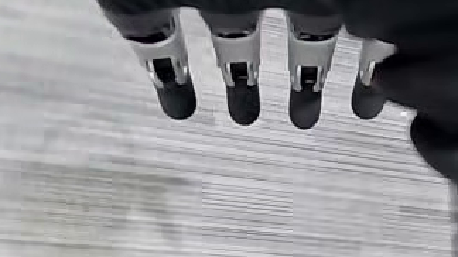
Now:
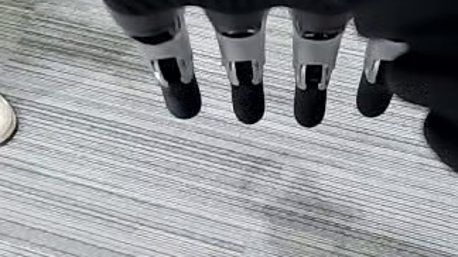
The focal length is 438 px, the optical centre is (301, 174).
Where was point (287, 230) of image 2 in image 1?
[225, 247]
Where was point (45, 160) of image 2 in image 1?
out of view
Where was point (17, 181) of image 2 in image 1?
out of view
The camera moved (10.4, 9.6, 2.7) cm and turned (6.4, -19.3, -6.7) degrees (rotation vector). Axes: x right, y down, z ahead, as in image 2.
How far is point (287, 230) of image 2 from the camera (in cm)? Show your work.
In image 1: (225, 247)
Lens distortion: small
Without the rotation = (225, 247) rotated by (-6.4, 19.3, 6.7) degrees = (363, 297)
Parallax in x = 363 − 287 = 76 px
Pixels from centre = 363 − 301 = 62 px
Depth = (focal length × move right − pixels from centre × move ahead) / parallax = (438 × 10.4 − 62 × 2.7) / 76 = (4555.2 − 167.4) / 76 = 4387.8 / 76 = 57.7 cm
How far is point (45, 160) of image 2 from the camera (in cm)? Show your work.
In image 1: out of view, so can't triangulate
Depth by eye ≈ 62.3 cm
